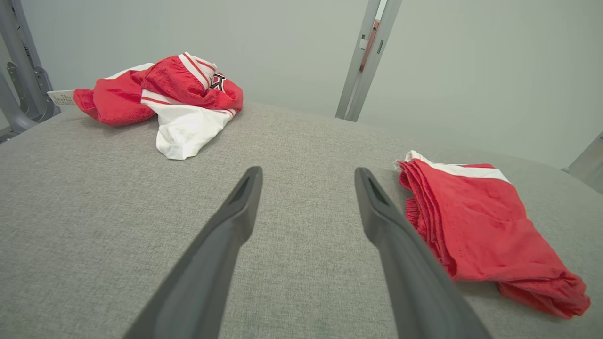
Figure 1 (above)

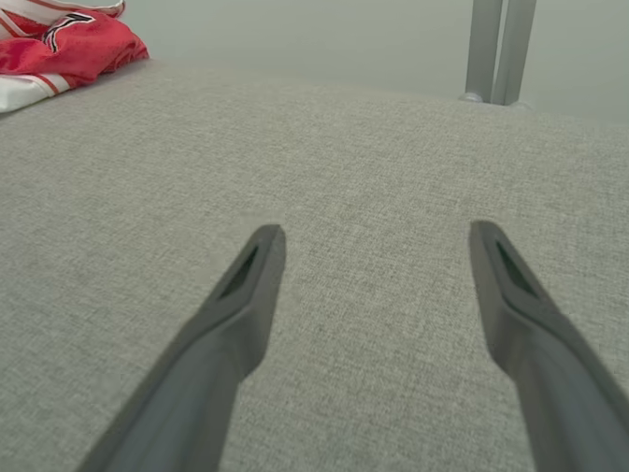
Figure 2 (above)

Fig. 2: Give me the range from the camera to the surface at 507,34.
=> about 554mm
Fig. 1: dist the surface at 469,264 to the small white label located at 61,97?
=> about 491mm
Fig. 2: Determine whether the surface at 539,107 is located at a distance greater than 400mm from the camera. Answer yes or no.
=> yes
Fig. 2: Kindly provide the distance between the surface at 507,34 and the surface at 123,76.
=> about 455mm
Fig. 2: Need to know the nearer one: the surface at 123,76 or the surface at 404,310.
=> the surface at 404,310
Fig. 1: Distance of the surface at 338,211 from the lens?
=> about 243mm
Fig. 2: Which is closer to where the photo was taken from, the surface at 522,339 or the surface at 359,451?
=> the surface at 522,339
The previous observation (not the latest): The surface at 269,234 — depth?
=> about 208mm
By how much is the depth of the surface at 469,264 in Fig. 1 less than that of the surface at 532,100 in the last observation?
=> 407mm
